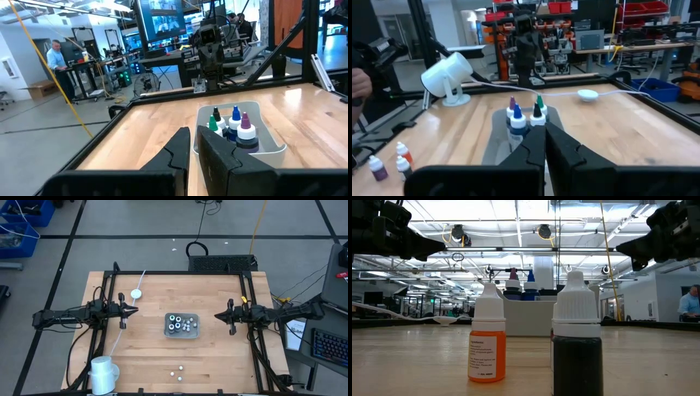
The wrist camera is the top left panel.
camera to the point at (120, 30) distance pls About 530 cm from the camera.
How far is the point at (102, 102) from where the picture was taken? 402 cm.
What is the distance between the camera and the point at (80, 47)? Roughly 401 cm.
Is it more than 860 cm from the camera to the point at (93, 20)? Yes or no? No
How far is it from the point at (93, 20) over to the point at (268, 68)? Roughly 560 cm in a straight line.
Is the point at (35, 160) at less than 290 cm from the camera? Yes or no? Yes
